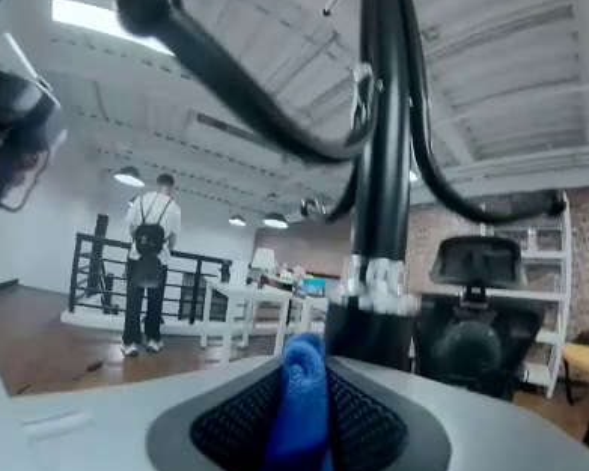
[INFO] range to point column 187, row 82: 236.7 cm
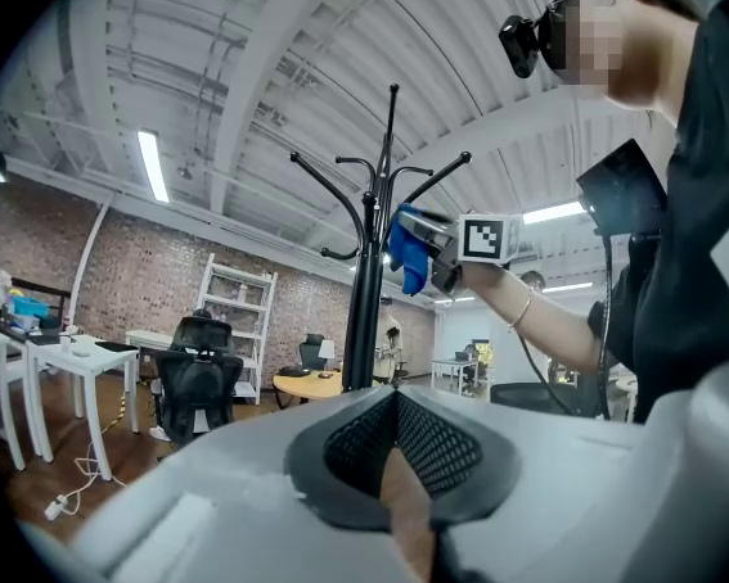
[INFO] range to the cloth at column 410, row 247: 33.2 cm
